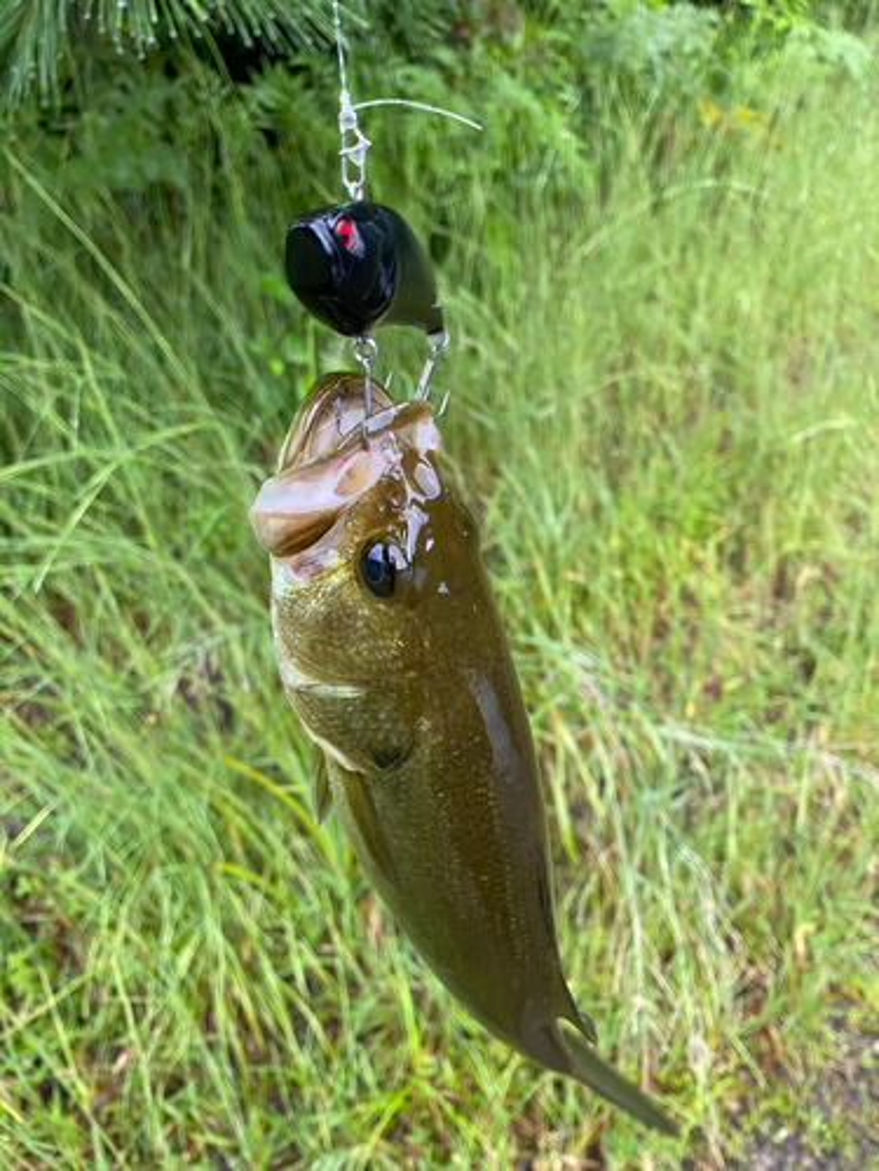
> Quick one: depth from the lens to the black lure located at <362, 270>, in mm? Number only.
243
